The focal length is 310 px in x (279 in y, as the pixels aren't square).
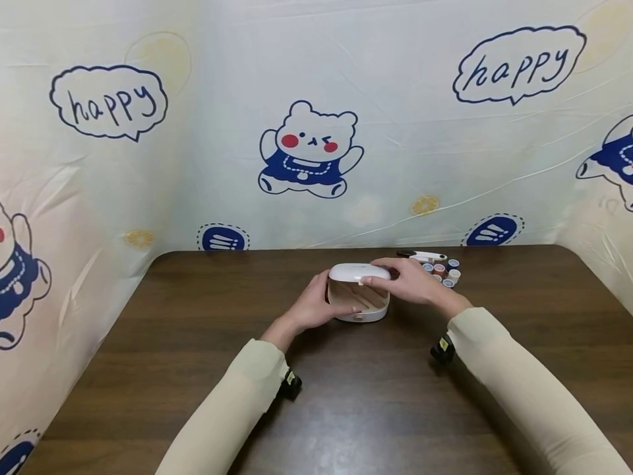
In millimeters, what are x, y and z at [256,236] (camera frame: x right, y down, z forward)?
(-143, -2, 749)

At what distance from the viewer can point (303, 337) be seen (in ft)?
1.872

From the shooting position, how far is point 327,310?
0.524 metres

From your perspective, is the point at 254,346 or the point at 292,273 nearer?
the point at 254,346

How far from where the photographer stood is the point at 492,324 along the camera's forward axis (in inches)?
16.54

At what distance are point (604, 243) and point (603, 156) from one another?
0.205 metres

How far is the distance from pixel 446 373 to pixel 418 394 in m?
0.060

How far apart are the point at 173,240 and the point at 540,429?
0.765 metres

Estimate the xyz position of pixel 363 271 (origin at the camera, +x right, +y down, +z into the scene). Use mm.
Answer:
(89, 70, 576)

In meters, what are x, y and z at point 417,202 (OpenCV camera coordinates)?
(0.214, -0.081, 0.640)

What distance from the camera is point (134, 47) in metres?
0.408

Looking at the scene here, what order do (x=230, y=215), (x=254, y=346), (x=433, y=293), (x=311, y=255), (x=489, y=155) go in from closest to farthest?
(x=254, y=346) < (x=433, y=293) < (x=489, y=155) < (x=230, y=215) < (x=311, y=255)

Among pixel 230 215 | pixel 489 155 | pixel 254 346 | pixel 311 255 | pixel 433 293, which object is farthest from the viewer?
pixel 311 255

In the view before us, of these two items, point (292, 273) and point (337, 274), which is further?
point (292, 273)

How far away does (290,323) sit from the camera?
1.566 feet

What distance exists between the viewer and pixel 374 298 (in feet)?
1.922

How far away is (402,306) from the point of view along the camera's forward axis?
0.619 metres

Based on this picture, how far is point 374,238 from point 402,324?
0.245m

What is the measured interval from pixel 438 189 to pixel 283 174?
31.7 centimetres

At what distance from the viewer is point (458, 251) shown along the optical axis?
2.552 feet

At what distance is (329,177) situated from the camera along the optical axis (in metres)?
0.607

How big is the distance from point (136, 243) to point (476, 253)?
79.0cm

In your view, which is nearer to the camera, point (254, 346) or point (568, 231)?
point (254, 346)
